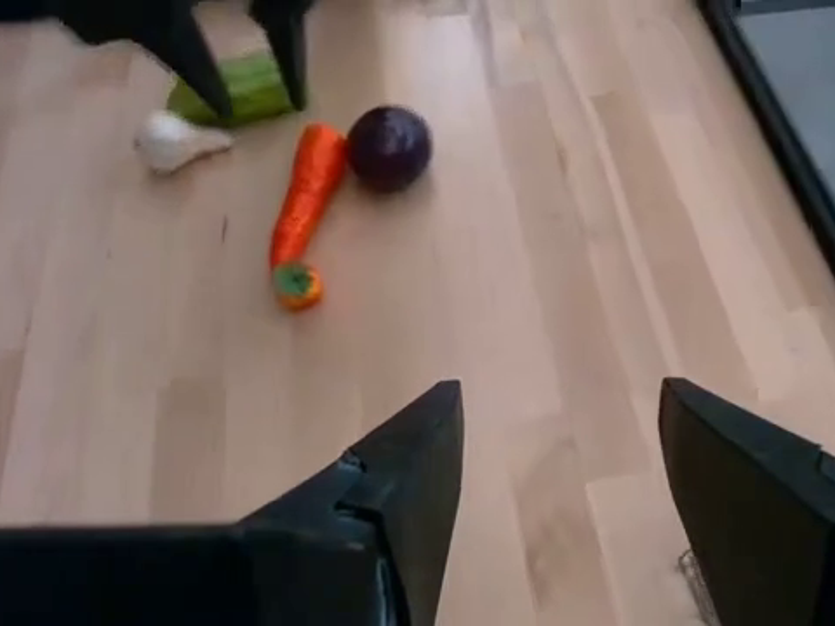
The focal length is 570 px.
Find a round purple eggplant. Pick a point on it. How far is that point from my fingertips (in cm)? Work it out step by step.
Where the fingertips would meet: at (555, 410), depth ≈ 10.9 cm
Round purple eggplant: at (390, 146), depth ≈ 44.3 cm
Forward = object depth - fingertip depth = 44.3 - 10.9 = 33.4 cm
Right of the fingertips ≈ -9.7 cm
Down from the fingertips ≈ -15.0 cm
Straight-line distance = √(forward² + right² + down²) = √(33.4² + (-9.7)² + (-15.0)²) = 37.9 cm
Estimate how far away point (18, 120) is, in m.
0.504
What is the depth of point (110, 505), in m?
0.365
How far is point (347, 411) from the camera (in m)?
0.397
